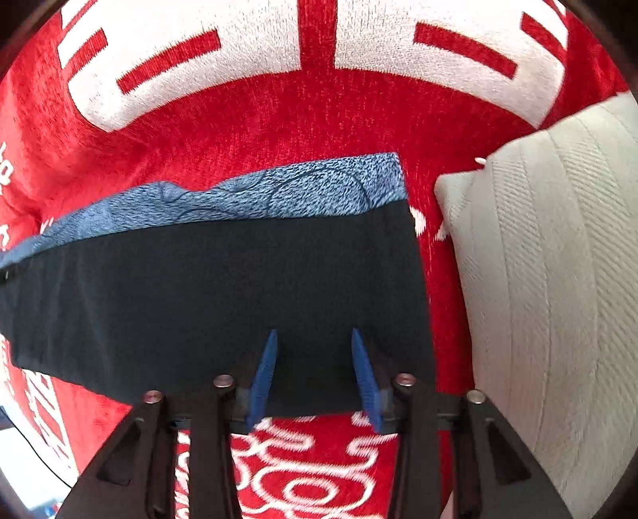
**Question:** Which is the more faraway one, the pants located at (223, 295) or pixel (211, 159)?
**Answer:** Pixel (211, 159) is the more distant one.

**Question:** Of the two, pixel (270, 274) and pixel (203, 187), which one is farther back?
**Answer:** Pixel (203, 187) is further.

**Question:** Depth of the red blanket located at (279, 119) from the viewer (cm)?
**Answer:** 14.7 centimeters from the camera.

**Question:** Please compute the straight-line distance between the pants located at (223, 295) and the red blanket located at (279, 119). [cm]
**Answer:** Around 12.4 centimeters, point to point.

**Question:** Using depth, how far is pixel (270, 274) from pixel (208, 123) (cm)?
**Answer:** That's roughly 12.6 centimeters.

